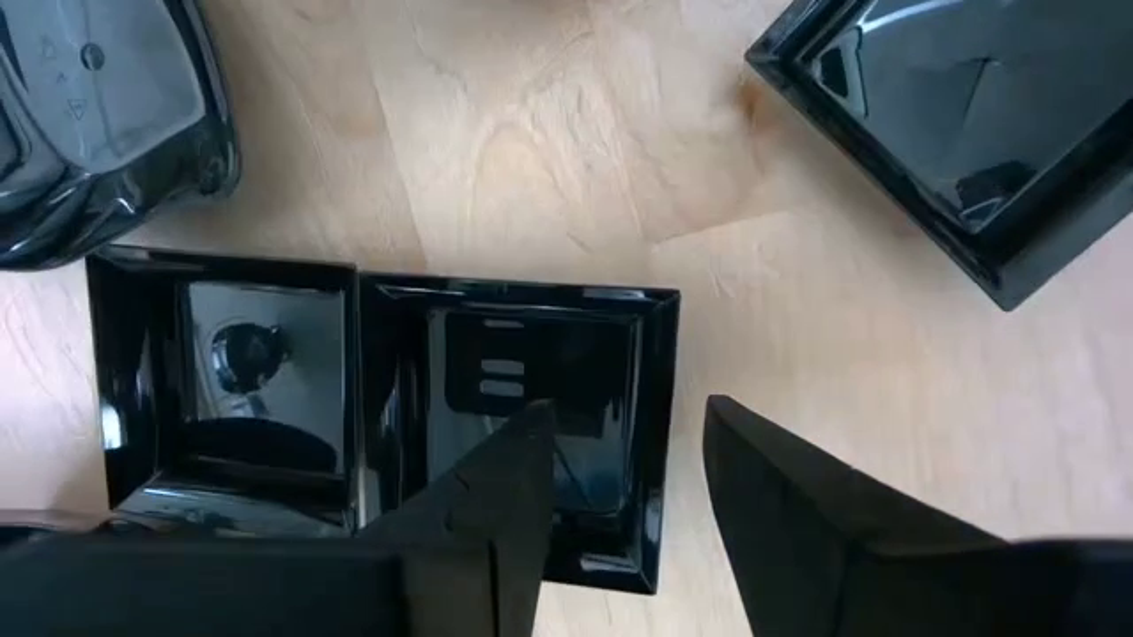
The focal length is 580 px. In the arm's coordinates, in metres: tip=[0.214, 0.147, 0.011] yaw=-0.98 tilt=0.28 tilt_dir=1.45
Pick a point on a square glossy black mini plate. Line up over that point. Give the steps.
Square glossy black mini plate: at (969, 94)
Going straight down, the gripper lands at: (632, 396)
Gap right in the image ≈ 0.057 m
Gap up in the image ≈ 0.060 m
Image right, in the arm's axes = (cos(yaw), sin(yaw)) = (cos(-0.98), sin(-0.98)) = (0.557, -0.830)
Image up, in the arm's axes = (-sin(yaw), cos(yaw)) = (0.830, 0.557)
Move = gap right * image right + gap up * image up = 0.057 * (0.557, -0.830) + 0.060 * (0.830, 0.557) = (0.082, -0.014) m
Goal = tip + move = (0.214, 0.147) + (0.082, -0.014) = (0.296, 0.133) m
Distance to move = sqrt(0.082^2 + (-0.014)^2) = 0.083 m
Lined up before moving (within 0.02 m)? 0.083 >= 0.02, so no
